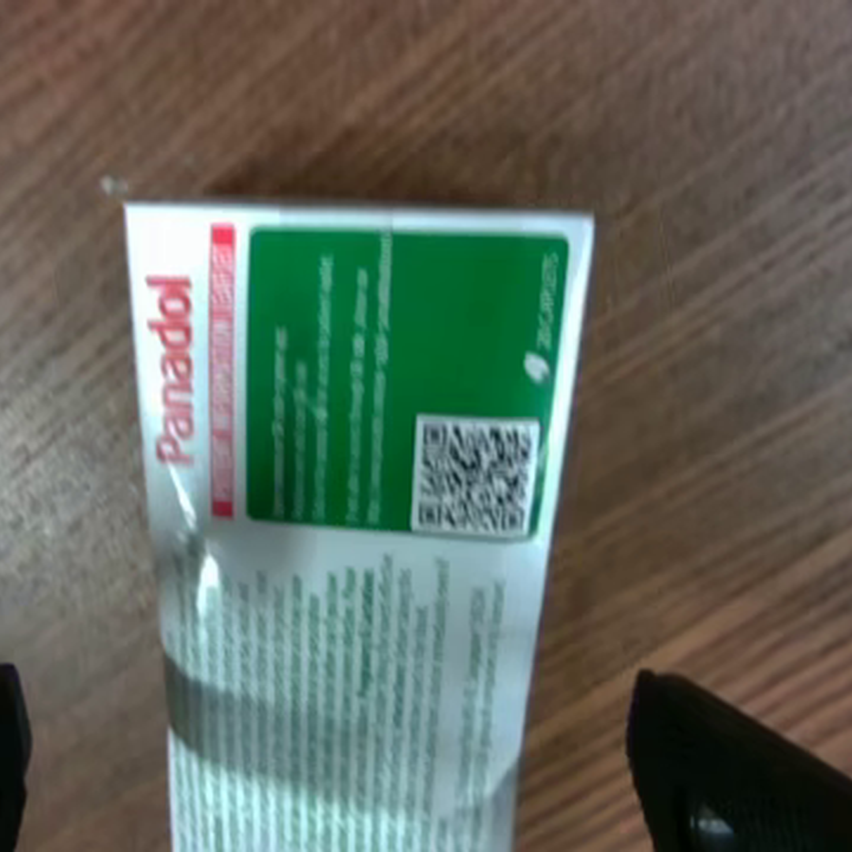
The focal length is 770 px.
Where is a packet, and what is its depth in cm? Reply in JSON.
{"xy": [358, 334], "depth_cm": 8.4}
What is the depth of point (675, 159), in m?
0.101
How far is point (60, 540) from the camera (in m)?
0.126
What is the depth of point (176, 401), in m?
0.090
